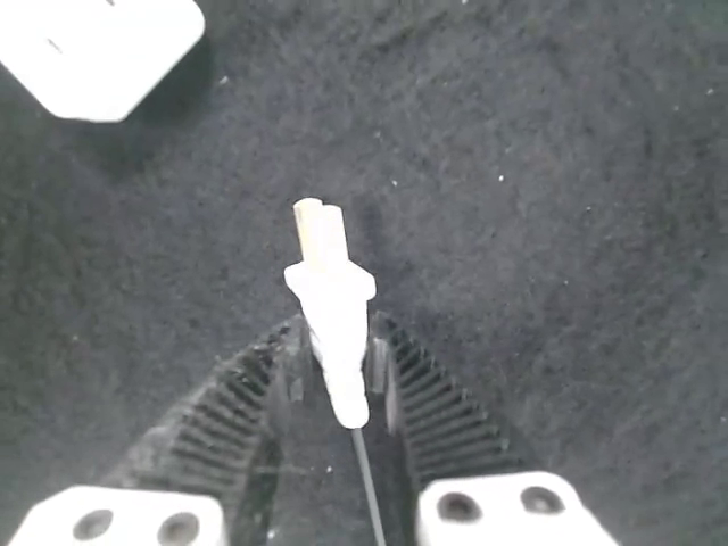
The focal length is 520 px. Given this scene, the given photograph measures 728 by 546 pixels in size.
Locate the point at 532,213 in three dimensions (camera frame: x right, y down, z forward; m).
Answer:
(0.040, -0.012, 0.120)

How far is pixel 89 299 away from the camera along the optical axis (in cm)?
12.2

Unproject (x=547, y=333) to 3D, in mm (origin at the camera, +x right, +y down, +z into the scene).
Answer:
(47, 17, 129)

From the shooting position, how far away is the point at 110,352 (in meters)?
0.126

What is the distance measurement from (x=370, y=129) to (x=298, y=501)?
0.327 ft

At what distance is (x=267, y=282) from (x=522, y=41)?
0.252 ft

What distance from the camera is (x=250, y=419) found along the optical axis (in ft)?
0.301

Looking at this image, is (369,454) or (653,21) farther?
(369,454)

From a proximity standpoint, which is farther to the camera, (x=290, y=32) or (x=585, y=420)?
(x=585, y=420)

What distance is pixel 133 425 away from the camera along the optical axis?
13.2cm

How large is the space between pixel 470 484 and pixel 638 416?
8.4 centimetres

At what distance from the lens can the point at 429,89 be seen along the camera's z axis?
0.110m

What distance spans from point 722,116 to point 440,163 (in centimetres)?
6.4

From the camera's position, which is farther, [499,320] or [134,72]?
[499,320]

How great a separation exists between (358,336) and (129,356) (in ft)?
0.190

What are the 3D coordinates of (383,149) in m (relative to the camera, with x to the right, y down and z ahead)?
(0.006, -0.026, 0.114)

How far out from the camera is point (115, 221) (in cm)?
11.6

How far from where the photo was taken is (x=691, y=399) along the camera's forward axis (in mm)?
136

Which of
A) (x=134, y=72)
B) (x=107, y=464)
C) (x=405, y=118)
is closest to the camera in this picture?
(x=134, y=72)

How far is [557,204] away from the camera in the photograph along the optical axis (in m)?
0.119

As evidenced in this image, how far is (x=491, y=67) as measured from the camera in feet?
0.360

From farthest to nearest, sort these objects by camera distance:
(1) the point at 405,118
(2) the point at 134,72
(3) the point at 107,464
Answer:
(3) the point at 107,464 → (1) the point at 405,118 → (2) the point at 134,72

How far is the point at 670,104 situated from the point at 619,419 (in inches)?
3.13
